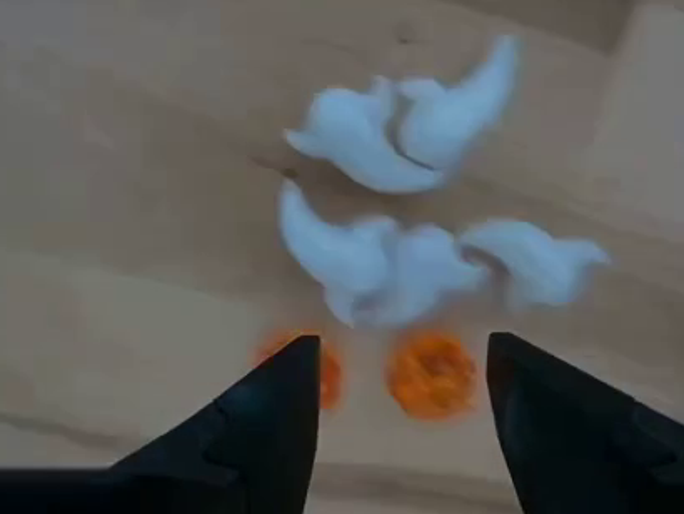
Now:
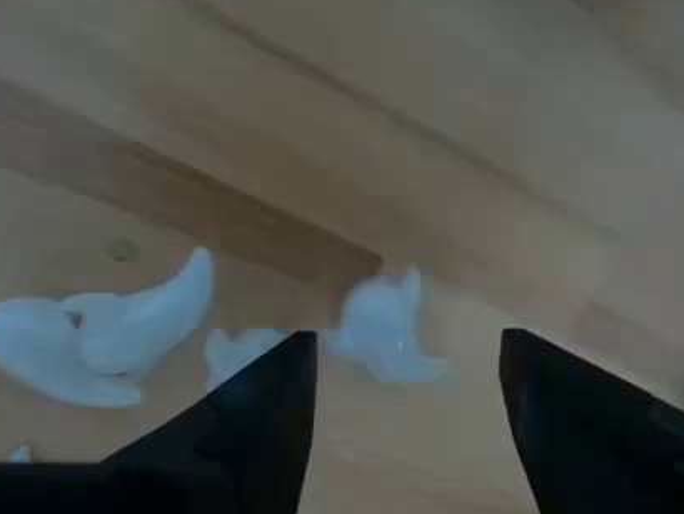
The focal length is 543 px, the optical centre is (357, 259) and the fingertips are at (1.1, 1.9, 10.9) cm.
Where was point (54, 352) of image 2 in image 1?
[370, 142]
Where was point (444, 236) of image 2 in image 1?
out of view
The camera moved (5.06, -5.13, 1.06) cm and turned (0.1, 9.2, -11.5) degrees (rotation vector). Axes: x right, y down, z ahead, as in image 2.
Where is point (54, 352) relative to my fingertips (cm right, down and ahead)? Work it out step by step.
Same point in image 1: (370, 142)
Lens distortion: small
With the camera's turn undone = (370, 142) rotated by (-0.1, -9.2, 11.5) degrees = (306, 139)
Disparity in x = 306 - 54 = 252 px
Pixels from centre = 306 - 357 = -51 px
Depth = (focal length * move right - pixels from centre * move ahead) / disparity = (543 * 5.06 - (-51) * 1.06) / 252 = (2747.58 - (-54.06)) / 252 = 2801.64 / 252 = 11.1 cm
Right of the camera = (x - centre x) * depth / focal length = (54 - 357) * 11.1 / 543 = -6.2 cm
Down from the camera = (y - centre y) * depth / focal length = (352 - 259) * 11.1 / 543 = 1.9 cm
Offset = (right, down, depth) - fingertips = (-6.2, 1.9, 11.1) - (1.1, 1.9, 10.9) = (-7.3, 0.0, 0.2) cm
Between the fingers? no
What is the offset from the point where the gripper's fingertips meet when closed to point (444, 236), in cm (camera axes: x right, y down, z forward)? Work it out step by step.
Same point in image 1: out of view, so can't triangulate
Depth by eye: about 11.5 cm
Right of the camera = (x - centre x) * depth / focal length = (444 - 357) * 11.5 / 543 = 1.8 cm
Down from the camera = (y - centre y) * depth / focal length = (236 - 259) * 11.5 / 543 = -0.5 cm
Offset = (right, down, depth) - fingertips = (1.8, -0.5, 11.5) - (1.1, 1.9, 10.9) = (0.7, -2.4, 0.6) cm
Between the fingers? no
